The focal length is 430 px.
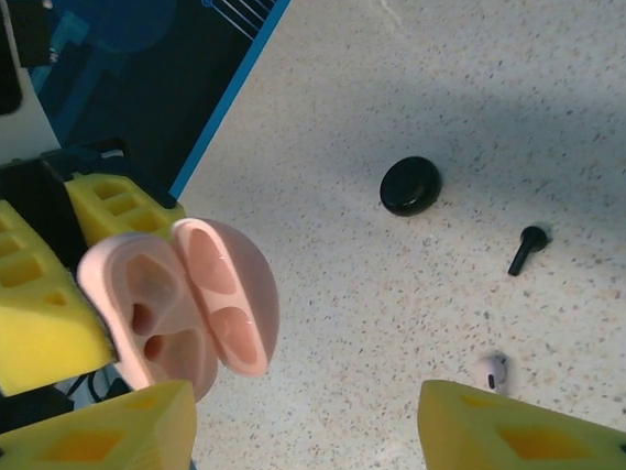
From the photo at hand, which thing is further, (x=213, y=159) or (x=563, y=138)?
(x=213, y=159)

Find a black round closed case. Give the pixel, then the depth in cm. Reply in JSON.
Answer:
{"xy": [410, 186], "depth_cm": 32.8}

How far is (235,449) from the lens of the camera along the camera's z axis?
37.0 centimetres

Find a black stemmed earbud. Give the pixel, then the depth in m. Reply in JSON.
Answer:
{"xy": [527, 247], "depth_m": 0.258}

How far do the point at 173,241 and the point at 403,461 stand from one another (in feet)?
0.738

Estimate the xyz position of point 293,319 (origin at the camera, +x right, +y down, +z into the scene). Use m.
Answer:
(-0.018, 0.076, 0.386)

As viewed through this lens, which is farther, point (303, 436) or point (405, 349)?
point (303, 436)

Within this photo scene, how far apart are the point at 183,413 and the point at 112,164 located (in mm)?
108

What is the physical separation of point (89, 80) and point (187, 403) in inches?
26.46

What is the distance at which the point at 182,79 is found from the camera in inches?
27.49

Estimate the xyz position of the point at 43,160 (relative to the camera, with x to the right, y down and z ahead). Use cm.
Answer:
(-9.8, -2.7, 15.3)

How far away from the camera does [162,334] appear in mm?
109

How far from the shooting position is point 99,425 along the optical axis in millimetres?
70

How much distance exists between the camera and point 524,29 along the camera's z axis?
1.109 feet

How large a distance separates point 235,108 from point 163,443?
0.637 metres

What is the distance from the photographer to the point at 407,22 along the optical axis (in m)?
0.444

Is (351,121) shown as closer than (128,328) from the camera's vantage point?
No

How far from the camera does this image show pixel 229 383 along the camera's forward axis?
411 millimetres

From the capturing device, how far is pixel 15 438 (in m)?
0.065
